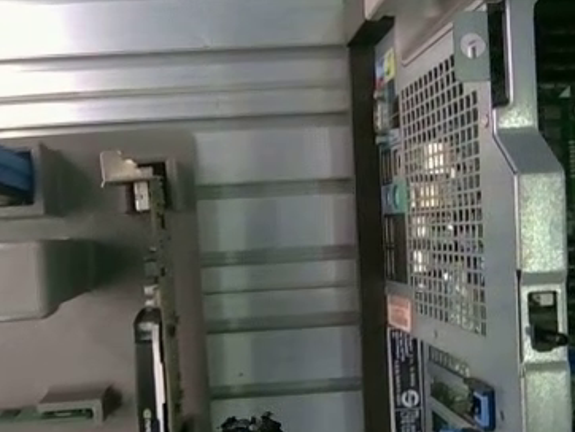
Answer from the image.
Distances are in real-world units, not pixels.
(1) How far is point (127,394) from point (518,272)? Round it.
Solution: Roughly 9in.
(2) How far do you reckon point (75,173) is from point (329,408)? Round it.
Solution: Roughly 8in.
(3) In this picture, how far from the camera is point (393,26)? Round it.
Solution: Roughly 13in.
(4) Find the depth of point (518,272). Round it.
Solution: Roughly 8in.
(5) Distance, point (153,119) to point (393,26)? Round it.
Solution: Roughly 6in.
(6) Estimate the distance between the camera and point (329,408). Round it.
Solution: Roughly 15in.
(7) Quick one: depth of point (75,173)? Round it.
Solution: Roughly 14in.
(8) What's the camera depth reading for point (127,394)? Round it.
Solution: Roughly 14in.
